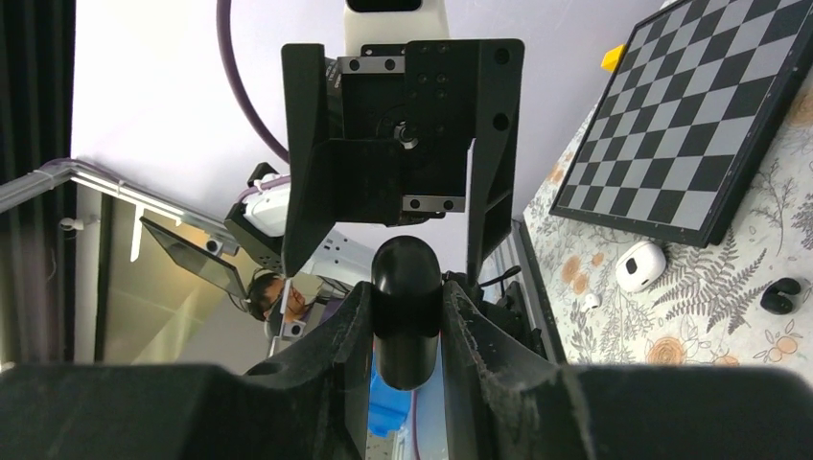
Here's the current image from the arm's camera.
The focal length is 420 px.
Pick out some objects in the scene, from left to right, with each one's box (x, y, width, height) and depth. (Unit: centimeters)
black curtain: [0, 0, 76, 362], 261.3 cm
flat monitor: [140, 217, 107, 83], 91.9 cm
black and white chessboard: [550, 0, 263, 246], 42.8 cm
white earbud: [583, 293, 17, 19], 49.1 cm
yellow block: [601, 44, 24, 28], 65.5 cm
black earbud: [760, 278, 41, 36], 28.6 cm

